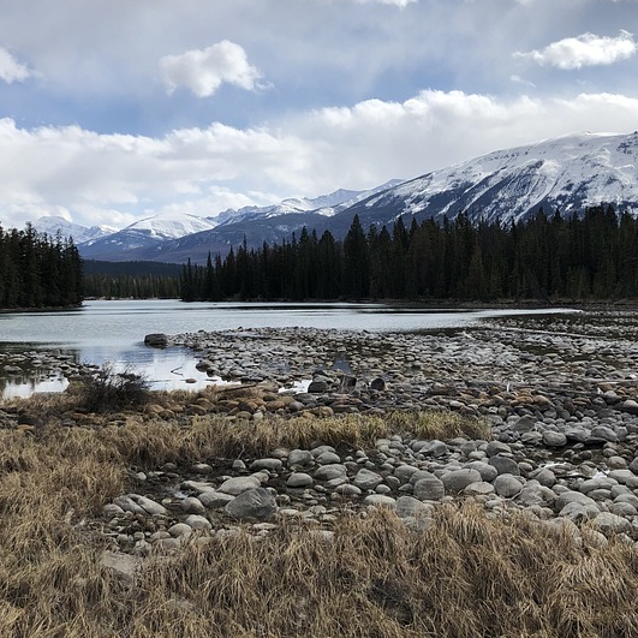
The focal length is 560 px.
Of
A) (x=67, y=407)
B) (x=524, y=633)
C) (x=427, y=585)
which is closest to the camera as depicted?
(x=524, y=633)

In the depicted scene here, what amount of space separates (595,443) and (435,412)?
271cm

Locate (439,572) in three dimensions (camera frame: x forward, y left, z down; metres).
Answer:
(3.75, -0.80, 1.68)

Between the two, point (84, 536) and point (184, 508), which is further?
point (184, 508)

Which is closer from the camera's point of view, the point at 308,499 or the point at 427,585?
the point at 427,585

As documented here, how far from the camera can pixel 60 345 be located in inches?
1156

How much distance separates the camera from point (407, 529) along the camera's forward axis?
4395 mm

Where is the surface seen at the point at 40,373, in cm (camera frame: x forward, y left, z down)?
(1914, 959, 187)

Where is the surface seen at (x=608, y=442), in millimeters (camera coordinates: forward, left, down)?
(8256, -4186, 1796)

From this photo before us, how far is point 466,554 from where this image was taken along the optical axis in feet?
12.8

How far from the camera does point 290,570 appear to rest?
3760mm

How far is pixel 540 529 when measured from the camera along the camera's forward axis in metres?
4.26

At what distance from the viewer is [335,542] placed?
4.14 m

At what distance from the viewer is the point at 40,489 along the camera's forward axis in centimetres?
522

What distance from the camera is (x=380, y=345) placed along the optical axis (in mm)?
27390

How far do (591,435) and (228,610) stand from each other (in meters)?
6.93

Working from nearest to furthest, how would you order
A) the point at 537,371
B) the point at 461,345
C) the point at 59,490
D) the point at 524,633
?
the point at 524,633 → the point at 59,490 → the point at 537,371 → the point at 461,345

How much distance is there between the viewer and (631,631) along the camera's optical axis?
119 inches

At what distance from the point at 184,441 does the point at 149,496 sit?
1.46 meters

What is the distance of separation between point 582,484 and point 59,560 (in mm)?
5201

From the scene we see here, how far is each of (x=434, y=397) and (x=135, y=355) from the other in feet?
54.9

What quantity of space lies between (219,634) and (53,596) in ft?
3.78

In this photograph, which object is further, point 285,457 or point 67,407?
point 67,407
